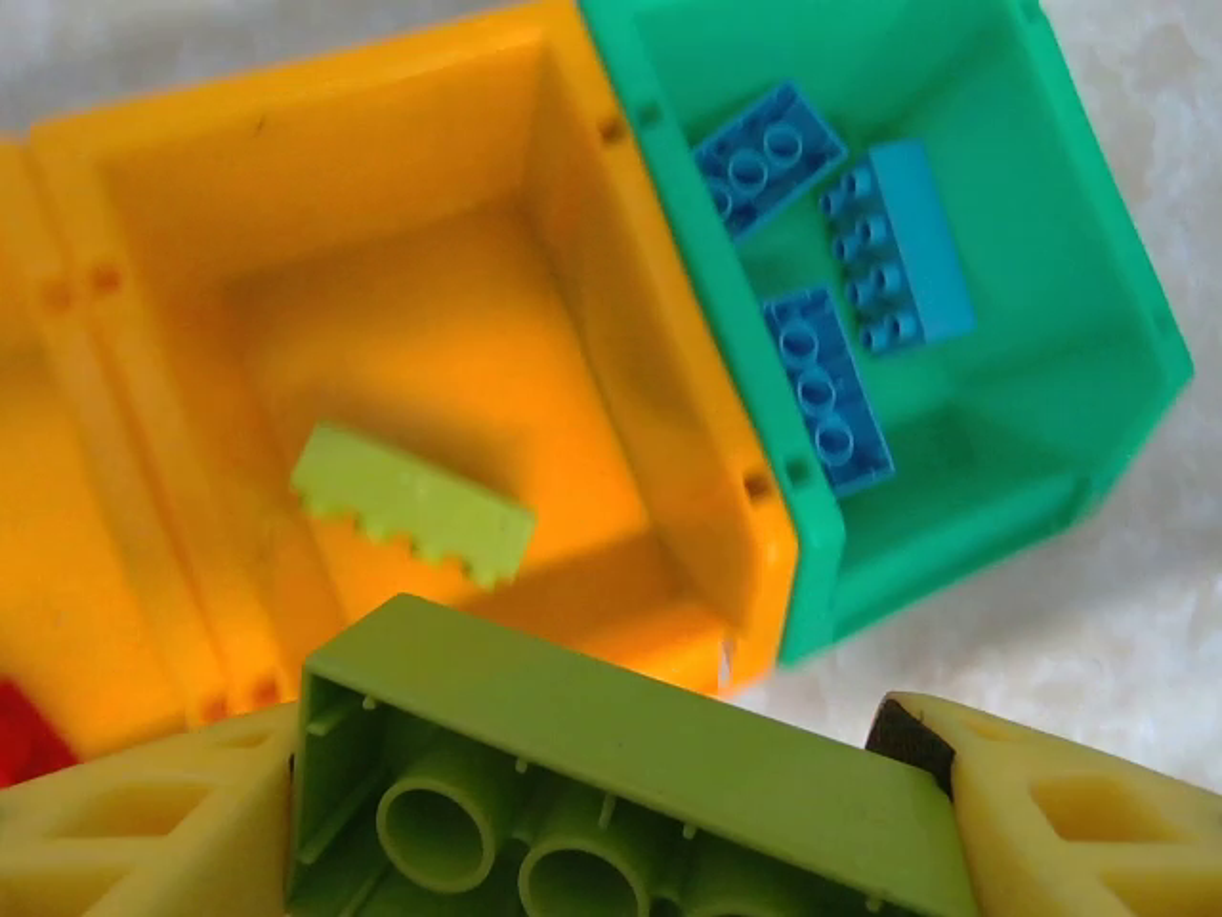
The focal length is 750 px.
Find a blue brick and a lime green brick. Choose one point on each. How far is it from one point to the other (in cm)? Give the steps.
Blue brick: at (778, 148), depth ≈ 24.1 cm
Lime green brick: at (489, 772), depth ≈ 7.7 cm
Offset across the image ≈ 15.1 cm
Depth offset = 24.1 − 7.7 = 16.4 cm
Total distance = √(offset across the image² + depth offset²) = √(15.1² + 16.4²) = 22.3 cm
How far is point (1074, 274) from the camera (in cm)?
20.6
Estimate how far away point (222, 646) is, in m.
0.146
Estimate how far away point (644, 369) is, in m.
0.193
